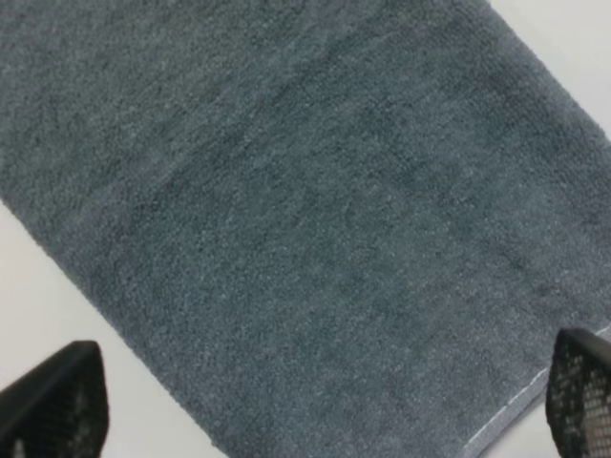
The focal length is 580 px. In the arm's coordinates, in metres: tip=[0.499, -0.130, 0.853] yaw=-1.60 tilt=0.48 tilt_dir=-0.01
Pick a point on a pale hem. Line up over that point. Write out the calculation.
Pale hem: at (516, 413)
Spot straight below the gripper: (308, 335)
Offset right in the picture ≈ 0.070 m
Offset up in the picture ≈ -0.025 m
Picture right, in the arm's axes = (cos(yaw), sin(yaw)) = (cos(-1.60), sin(-1.60)) = (-0.029, -1.000)
Picture up, in the arm's axes = (-sin(yaw), cos(yaw)) = (1.000, -0.029)
Move = offset right × picture right + offset up × picture up = 0.070 × (-0.029, -1.000) + (-0.025) × (1.000, -0.029) = (-0.027, -0.069) m
Goal = tip + move = (0.499, -0.130) + (-0.027, -0.069) = (0.472, -0.199) m
Length of the move = √((-0.027)² + (-0.069)²) = 0.074 m
Already lined up (within 0.02 m)? 0.074 ≥ 0.02, so no
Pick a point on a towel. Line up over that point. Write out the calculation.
Towel: at (305, 200)
Spot straight below the gripper: (308, 335)
Offset right in the picture ≈ -0.001 m
Offset up in the picture ≈ 0.045 m
Picture right, in the arm's axes = (cos(yaw), sin(yaw)) = (cos(-1.60), sin(-1.60)) = (-0.029, -1.000)
Picture up, in the arm's axes = (-sin(yaw), cos(yaw)) = (1.000, -0.029)
Move = offset right × picture right + offset up × picture up = -0.001 × (-0.029, -1.000) + 0.045 × (1.000, -0.029) = (0.045, 0.000) m
Goal = tip + move = (0.499, -0.130) + (0.045, 0.000) = (0.544, -0.130) m
Length of the move = √(0.045² + 0.000²) = 0.045 m
Already lined up (within 0.02 m)? 0.045 ≥ 0.02, so no
